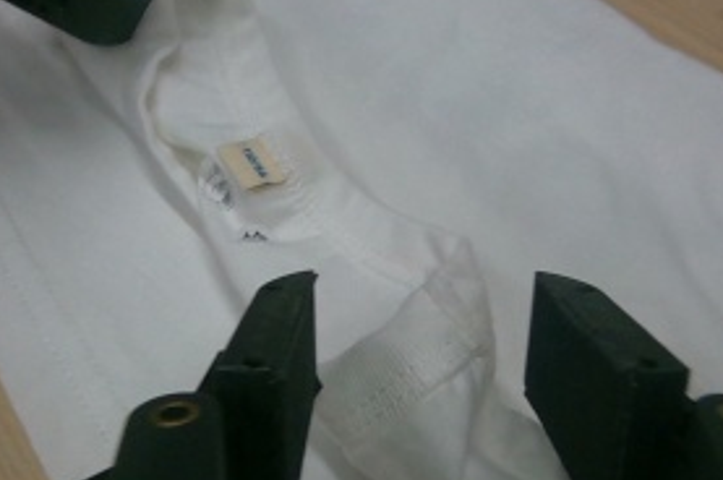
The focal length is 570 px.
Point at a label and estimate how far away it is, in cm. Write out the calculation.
Pixel: (246, 157)
Opposite edges: (231, 174), (271, 154)
Apparent size = sqrt((271 - 231)**2 + (174 - 154)**2) = 45 px
Physical size ~ 1.2 cm
Depth = focal length * physical size / apparent size = 570 * 1.2 / 45 = 15.2 cm
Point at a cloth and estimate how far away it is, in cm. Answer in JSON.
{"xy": [471, 100], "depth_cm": 18.5}
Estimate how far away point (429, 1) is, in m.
0.212
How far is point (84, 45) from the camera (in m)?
0.176
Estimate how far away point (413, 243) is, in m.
0.137
